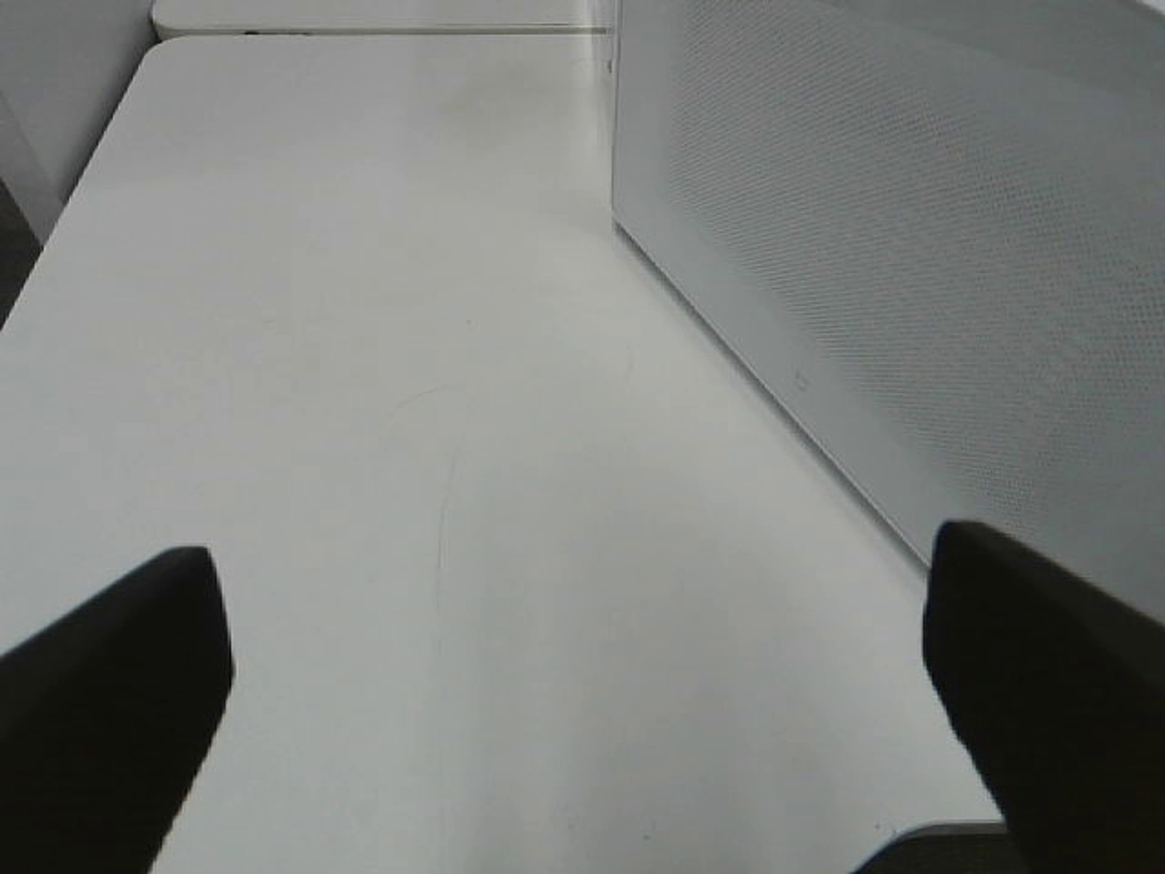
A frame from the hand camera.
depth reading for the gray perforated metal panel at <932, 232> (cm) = 32.2
